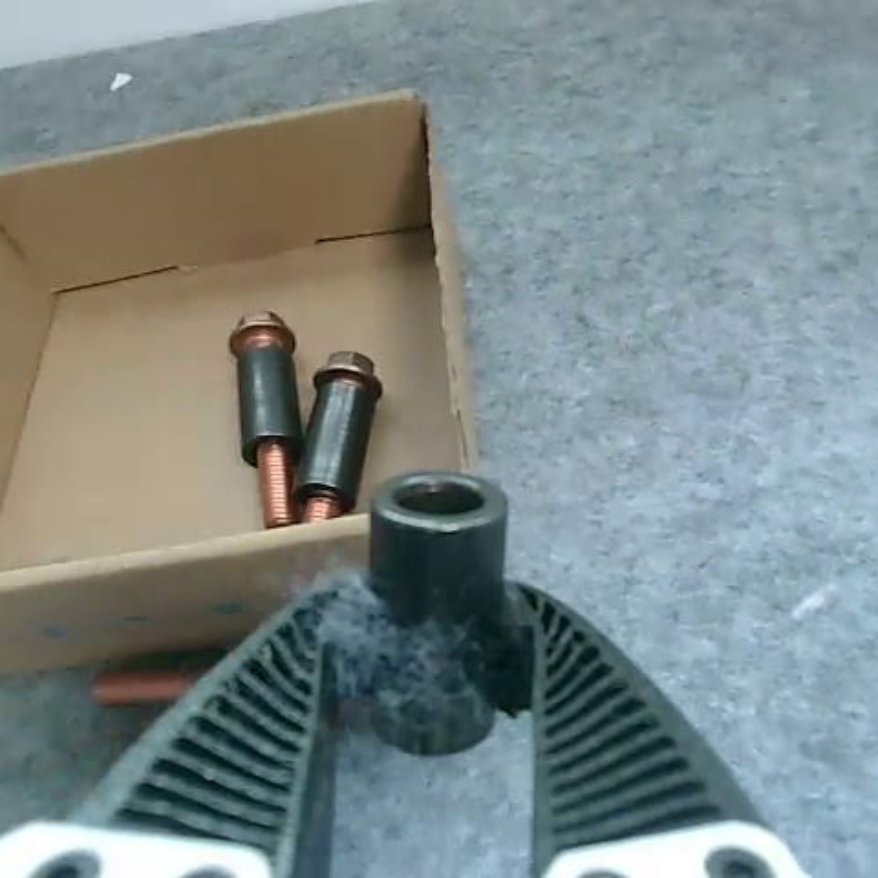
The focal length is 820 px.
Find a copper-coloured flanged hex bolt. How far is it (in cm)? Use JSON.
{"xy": [264, 339], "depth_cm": 25.7}
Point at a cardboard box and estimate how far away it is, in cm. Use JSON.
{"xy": [68, 516], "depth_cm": 25.0}
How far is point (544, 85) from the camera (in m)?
0.33
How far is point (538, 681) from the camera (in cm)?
10.1
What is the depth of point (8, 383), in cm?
27.1
